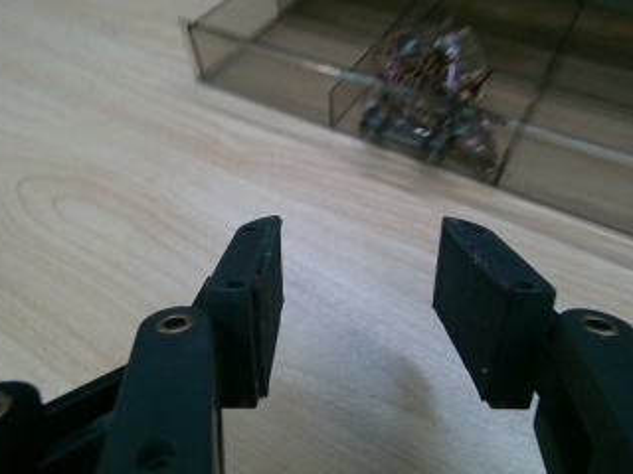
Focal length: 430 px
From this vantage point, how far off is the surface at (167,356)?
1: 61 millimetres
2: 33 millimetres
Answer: 1
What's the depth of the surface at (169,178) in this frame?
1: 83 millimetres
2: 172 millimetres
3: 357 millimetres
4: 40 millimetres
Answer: 2
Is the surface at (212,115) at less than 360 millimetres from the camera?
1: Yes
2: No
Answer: 1
